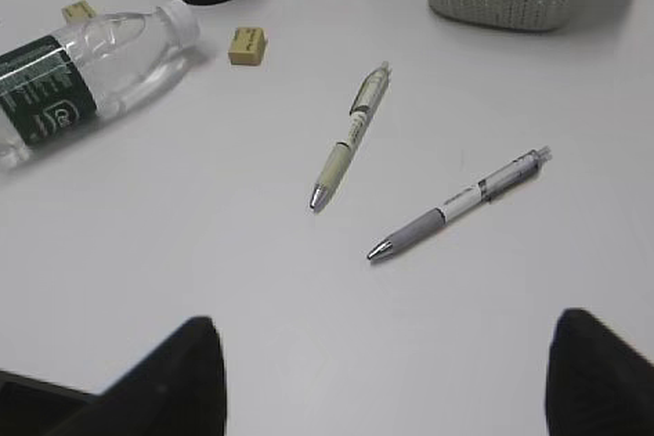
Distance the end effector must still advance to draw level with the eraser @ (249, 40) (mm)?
429 mm
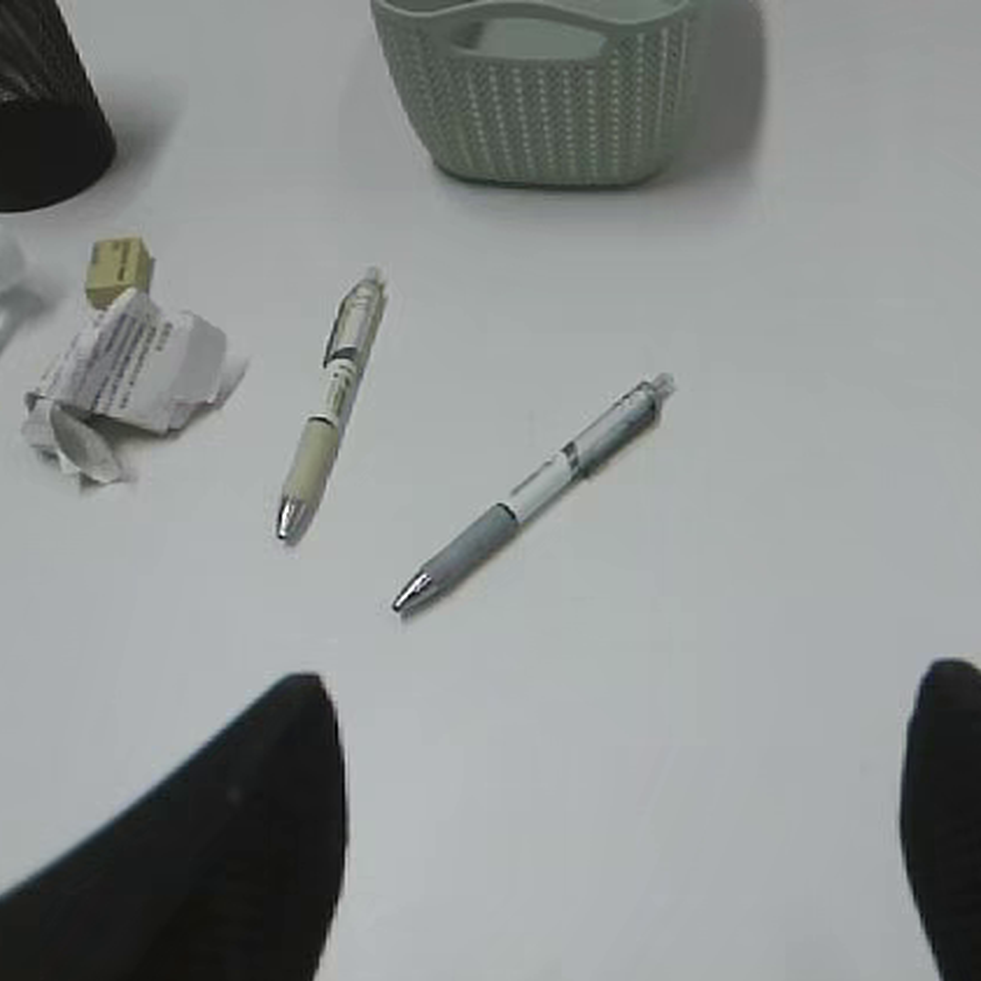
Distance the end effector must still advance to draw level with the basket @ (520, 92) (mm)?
415 mm
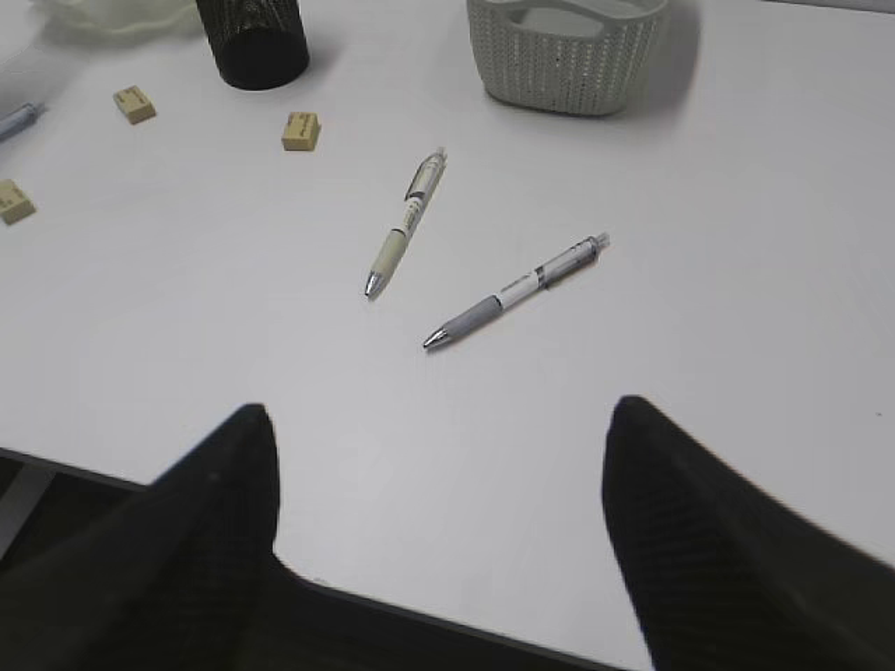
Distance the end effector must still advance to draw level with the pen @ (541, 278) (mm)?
289 mm
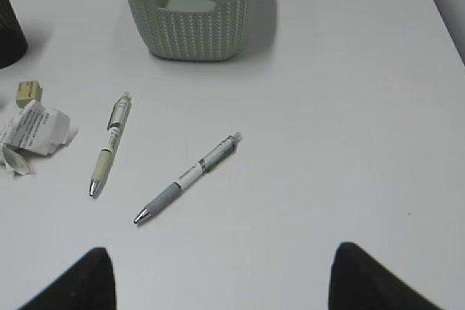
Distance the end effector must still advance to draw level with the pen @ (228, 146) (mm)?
316 mm
